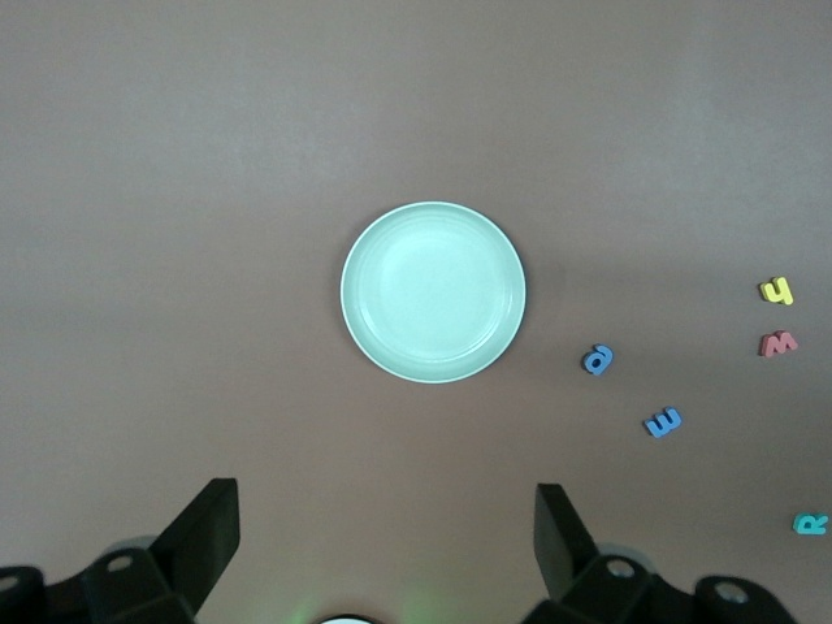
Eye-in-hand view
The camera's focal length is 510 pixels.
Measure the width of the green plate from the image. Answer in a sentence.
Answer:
That'd be about 198 mm.
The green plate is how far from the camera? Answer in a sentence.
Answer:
I'd estimate 561 mm.
